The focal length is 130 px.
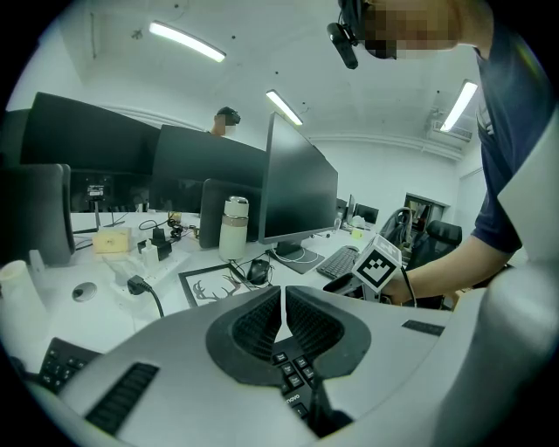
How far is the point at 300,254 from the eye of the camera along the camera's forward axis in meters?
0.560

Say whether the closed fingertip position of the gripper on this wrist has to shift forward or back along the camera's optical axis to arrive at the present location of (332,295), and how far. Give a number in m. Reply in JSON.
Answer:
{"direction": "back", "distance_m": 0.027}

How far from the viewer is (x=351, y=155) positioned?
9.727 ft

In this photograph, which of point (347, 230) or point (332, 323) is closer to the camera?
point (332, 323)

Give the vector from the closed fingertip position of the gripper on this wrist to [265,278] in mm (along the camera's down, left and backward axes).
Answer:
(103, 47, -239)

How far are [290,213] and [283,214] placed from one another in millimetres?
30

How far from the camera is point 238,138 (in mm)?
2889

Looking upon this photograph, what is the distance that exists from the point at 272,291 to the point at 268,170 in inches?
9.67

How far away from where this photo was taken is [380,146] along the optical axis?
2532 millimetres

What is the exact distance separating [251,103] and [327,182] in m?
3.619

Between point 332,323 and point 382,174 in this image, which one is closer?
point 332,323

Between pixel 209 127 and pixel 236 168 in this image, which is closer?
pixel 236 168

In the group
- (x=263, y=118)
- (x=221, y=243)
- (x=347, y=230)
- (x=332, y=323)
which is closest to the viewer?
(x=332, y=323)

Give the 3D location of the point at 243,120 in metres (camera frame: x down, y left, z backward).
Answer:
(-2.583, 0.931, -2.807)

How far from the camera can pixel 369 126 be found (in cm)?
256.0

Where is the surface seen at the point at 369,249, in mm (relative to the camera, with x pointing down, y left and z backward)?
(47, -155, -199)

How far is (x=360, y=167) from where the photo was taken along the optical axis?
2865mm

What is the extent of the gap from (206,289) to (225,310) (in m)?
0.254

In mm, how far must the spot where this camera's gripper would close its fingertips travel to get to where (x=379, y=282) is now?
188

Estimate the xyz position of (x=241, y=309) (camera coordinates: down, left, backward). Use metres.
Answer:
(0.052, 0.023, -0.068)

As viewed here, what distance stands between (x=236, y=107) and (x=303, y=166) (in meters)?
3.554

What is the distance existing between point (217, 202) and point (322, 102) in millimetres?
3653

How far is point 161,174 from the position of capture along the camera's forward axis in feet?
1.350

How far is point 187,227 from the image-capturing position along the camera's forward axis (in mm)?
567

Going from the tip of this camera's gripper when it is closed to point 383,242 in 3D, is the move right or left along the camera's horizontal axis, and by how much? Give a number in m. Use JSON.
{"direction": "right", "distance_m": 0.192}

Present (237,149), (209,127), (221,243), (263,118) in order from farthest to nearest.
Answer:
(263,118) > (209,127) > (237,149) > (221,243)

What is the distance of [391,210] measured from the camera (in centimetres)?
251.5
